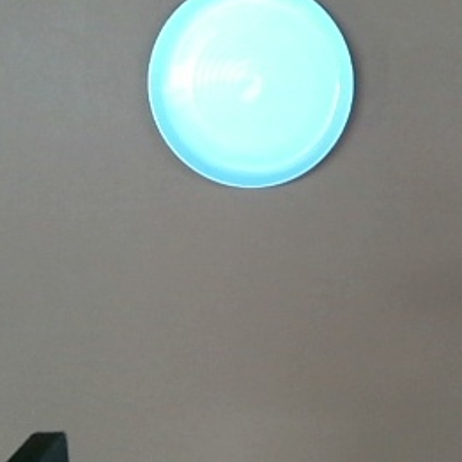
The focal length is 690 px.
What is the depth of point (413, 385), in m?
0.667
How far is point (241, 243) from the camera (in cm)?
65.4
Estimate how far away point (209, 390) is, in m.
0.676
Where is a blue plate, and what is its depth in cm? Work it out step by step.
Location: (250, 75)
Edges: (149, 83), (353, 83)
Span in the image = 353 - 149 = 204 px
Physical span ≈ 18.4 cm
Depth = focal length * physical span / span in the image = 690 * 18.4 / 204 = 62.2 cm
